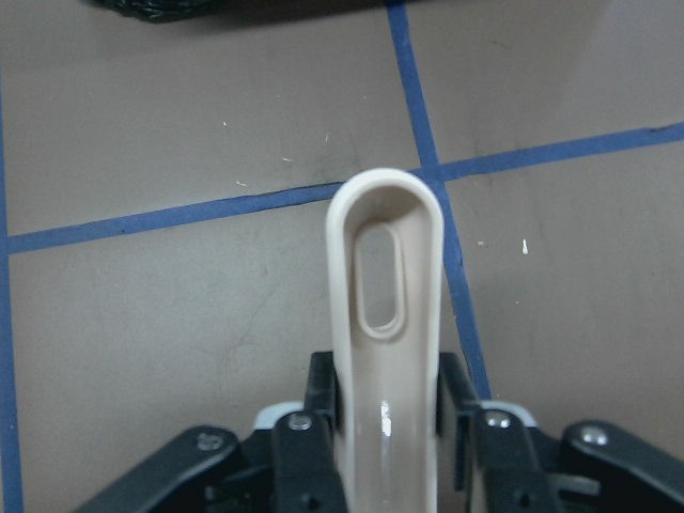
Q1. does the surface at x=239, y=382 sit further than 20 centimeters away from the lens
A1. yes

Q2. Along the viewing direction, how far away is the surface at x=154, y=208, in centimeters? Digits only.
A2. 27

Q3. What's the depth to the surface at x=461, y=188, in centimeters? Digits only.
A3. 27

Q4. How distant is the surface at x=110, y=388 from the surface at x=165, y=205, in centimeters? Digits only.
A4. 10

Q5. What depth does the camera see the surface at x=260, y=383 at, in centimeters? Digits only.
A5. 25

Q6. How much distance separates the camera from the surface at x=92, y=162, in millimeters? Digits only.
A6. 275

